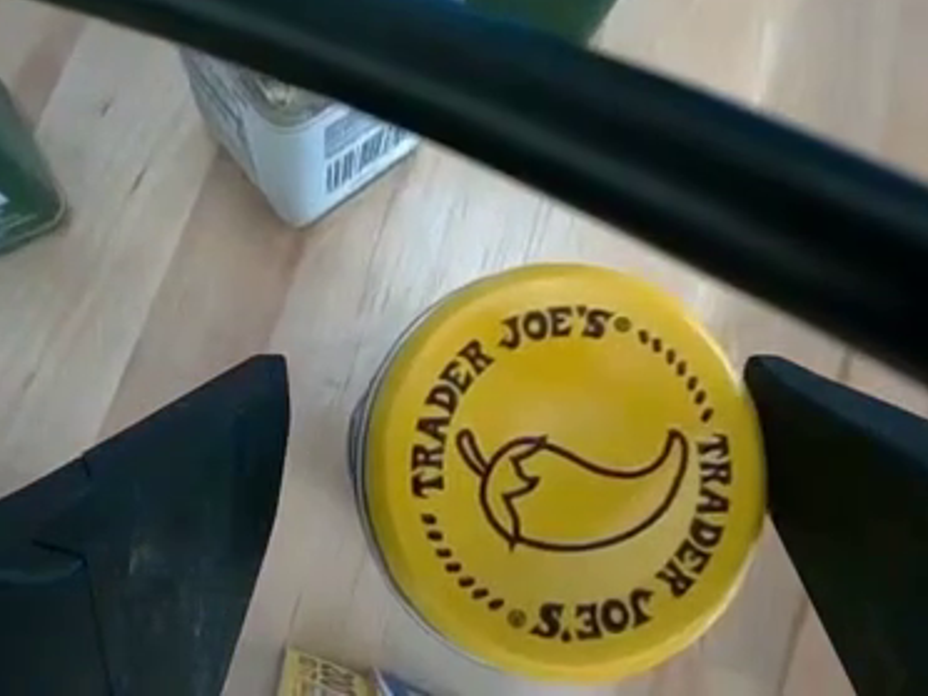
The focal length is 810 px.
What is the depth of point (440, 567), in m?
0.090
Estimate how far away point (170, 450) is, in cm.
7.5
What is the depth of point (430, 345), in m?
0.095
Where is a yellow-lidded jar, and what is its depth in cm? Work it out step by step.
Position in the image: (560, 452)
Opposite edges: (390, 574), (735, 373)
Size in pixels = sqrt((735 - 390)^2 + (574 - 373)^2) = 399 px
Actual size: about 4.7 cm
Distance from the camera = focal length * actual size / size in pixels = 810 * 4.7 / 399 = 9.5 cm
